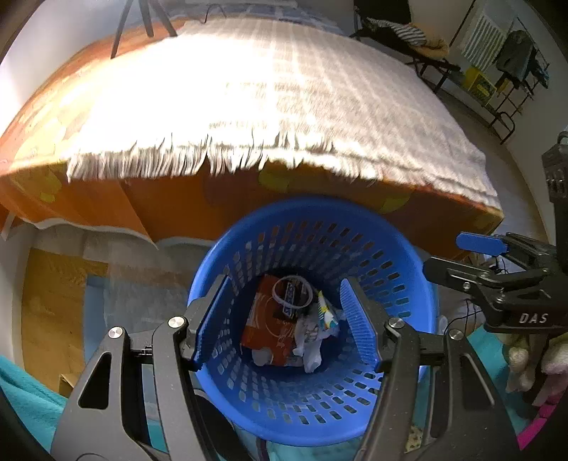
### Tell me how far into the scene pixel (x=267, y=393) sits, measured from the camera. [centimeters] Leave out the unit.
21.4

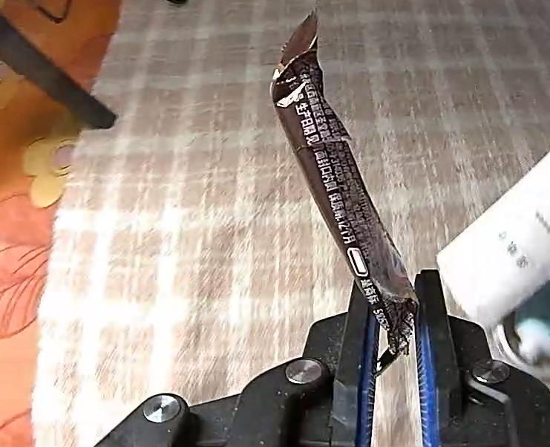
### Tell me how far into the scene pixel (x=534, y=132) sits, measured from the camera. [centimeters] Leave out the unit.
23.8

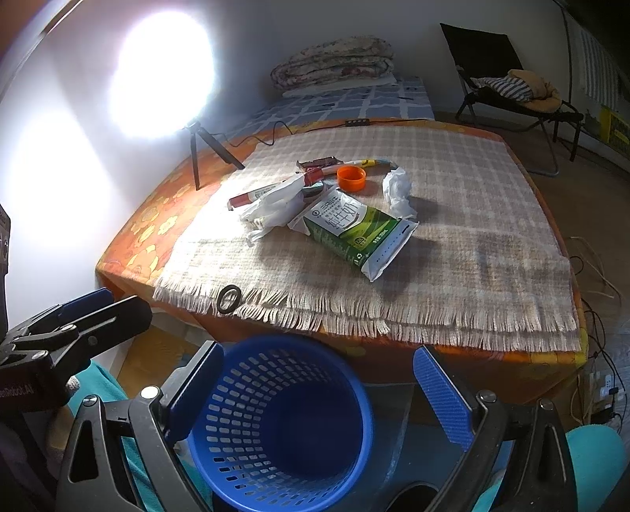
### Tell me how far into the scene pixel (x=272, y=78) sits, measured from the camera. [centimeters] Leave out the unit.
110.0

